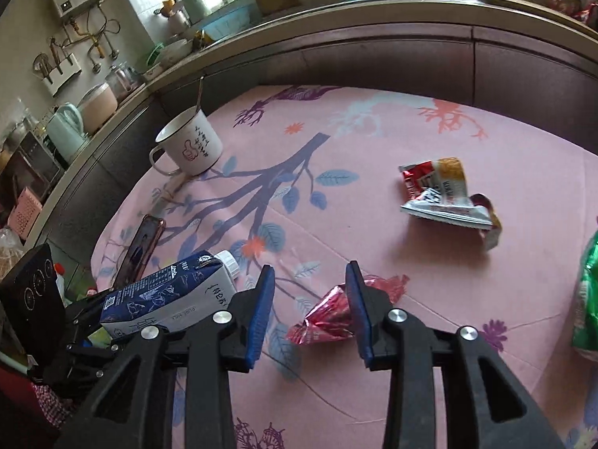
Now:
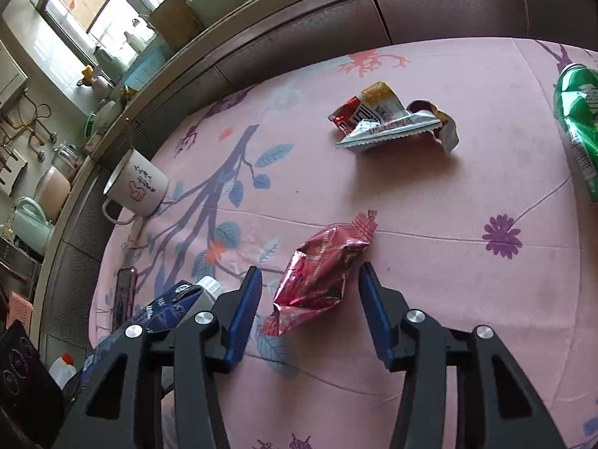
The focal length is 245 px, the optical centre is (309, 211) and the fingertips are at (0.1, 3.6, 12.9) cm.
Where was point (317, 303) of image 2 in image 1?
[335, 331]
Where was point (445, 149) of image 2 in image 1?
[484, 246]
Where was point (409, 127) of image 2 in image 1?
[465, 218]
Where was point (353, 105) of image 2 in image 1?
[426, 170]
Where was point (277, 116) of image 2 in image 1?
[350, 137]
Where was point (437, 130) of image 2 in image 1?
[486, 230]
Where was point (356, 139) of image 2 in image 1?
[419, 209]
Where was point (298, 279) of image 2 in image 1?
[329, 308]
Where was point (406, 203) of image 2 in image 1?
[436, 281]
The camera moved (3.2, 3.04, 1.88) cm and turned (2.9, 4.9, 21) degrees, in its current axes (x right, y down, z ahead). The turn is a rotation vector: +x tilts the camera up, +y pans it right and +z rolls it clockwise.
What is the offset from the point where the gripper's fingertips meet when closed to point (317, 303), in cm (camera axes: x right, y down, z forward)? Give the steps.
In image 1: (335, 331)
Lens distortion: too large to triangulate
Estimated depth ≈ 11.5 cm
Right of the camera ≈ 0.4 cm
Down from the camera ≈ 4.6 cm
Offset = (right, down, depth) - fingertips = (0.4, 4.6, 11.5) - (0.1, 3.6, 12.9) = (0.3, 1.0, -1.4) cm
Between the fingers? yes
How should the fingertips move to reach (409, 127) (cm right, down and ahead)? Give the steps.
In image 1: (465, 218)
Lens distortion: significant, but it mostly cancels in the depth
Corrected for the turn = (465, 218) rotated by (-2.9, -4.9, -21) degrees = (432, 180)
Shift in y = 180 - 127 = 53 px
Pixels from centre = 180 - 211 = -31 px
Depth = (focal length × move down - pixels from centre × move ahead) / shift = (245 × 3.04 - (-31) × 1.88) / 53 = (744.8 - (-58.28)) / 53 = 803.08 / 53 = 15.2 cm
Right of the camera ≈ 7.0 cm
Down from the camera ≈ -5.8 cm
Offset = (right, down, depth) - fingertips = (7.0, -5.8, 15.2) - (0.1, 3.6, 12.9) = (6.9, -9.4, 2.3) cm
Between the fingers? no
